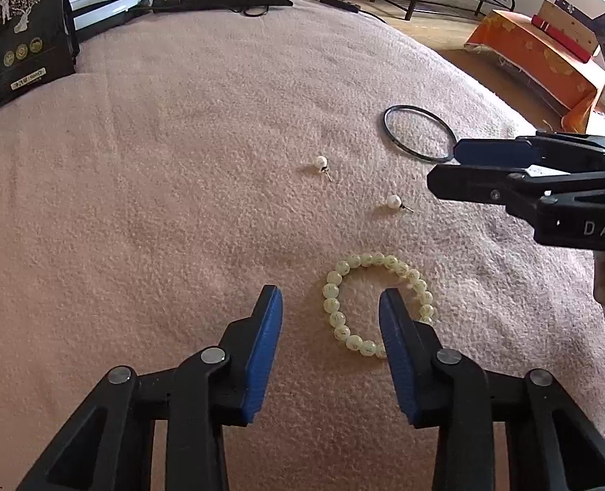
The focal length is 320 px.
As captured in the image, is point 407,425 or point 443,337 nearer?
point 407,425

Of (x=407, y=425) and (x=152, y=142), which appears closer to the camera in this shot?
(x=407, y=425)

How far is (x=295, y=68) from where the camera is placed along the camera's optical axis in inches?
10.62

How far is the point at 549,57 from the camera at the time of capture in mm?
936

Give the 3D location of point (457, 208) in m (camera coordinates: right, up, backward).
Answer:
(0.108, 0.024, -0.203)

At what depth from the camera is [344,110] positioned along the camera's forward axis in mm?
242

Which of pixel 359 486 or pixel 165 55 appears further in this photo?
pixel 165 55

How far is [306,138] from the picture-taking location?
0.218 m

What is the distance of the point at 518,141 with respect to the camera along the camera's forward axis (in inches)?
6.29

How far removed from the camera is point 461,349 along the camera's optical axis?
0.492ft

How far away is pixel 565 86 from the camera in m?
0.948

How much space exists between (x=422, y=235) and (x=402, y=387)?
12.8 centimetres

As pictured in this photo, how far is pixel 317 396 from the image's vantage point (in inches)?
5.22

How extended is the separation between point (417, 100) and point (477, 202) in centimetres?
18.5

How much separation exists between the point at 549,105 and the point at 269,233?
1705mm

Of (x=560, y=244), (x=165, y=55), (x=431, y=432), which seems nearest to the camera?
(x=560, y=244)

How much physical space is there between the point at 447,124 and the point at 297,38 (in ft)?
0.662

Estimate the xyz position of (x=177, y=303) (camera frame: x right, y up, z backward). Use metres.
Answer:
(-0.061, -0.029, -0.145)

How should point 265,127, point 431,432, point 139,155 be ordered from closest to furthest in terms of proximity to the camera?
point 431,432 < point 139,155 < point 265,127

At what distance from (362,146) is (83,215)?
19.6 cm

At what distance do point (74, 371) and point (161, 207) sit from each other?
4.12 inches

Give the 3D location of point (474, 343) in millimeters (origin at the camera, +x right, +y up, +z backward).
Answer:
(94, -57, -153)

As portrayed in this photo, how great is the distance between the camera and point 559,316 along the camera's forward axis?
166 millimetres
